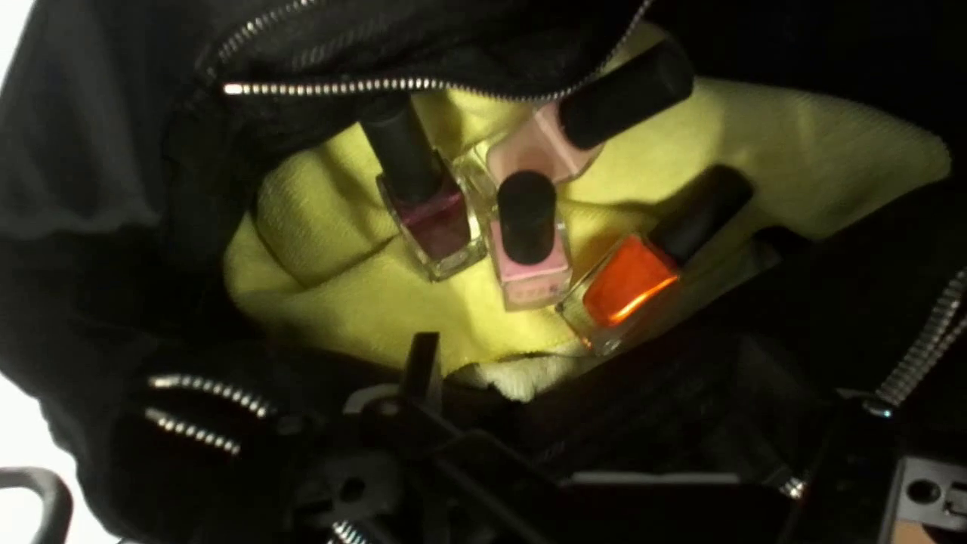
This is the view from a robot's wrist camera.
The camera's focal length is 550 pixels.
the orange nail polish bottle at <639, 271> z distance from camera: 0.213 m
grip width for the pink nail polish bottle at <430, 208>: 0.025 m
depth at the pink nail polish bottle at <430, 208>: 0.191 m
